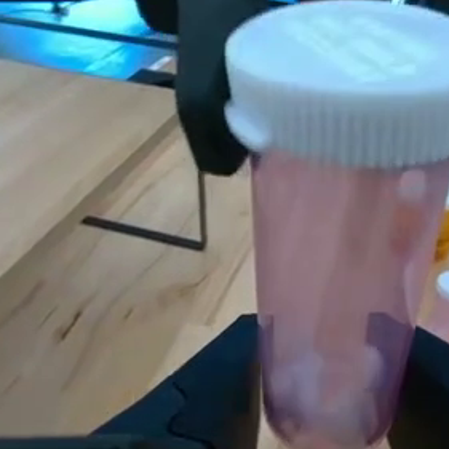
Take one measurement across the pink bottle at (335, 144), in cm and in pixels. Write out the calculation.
Physical span ≈ 6.1 cm
Opposite edges: (262, 386), (379, 2)
Span in the image = √((379 - 262)² + (386 - 2)²) = 401 px
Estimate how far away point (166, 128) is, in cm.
34.9
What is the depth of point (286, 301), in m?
0.07
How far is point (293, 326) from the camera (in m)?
0.07
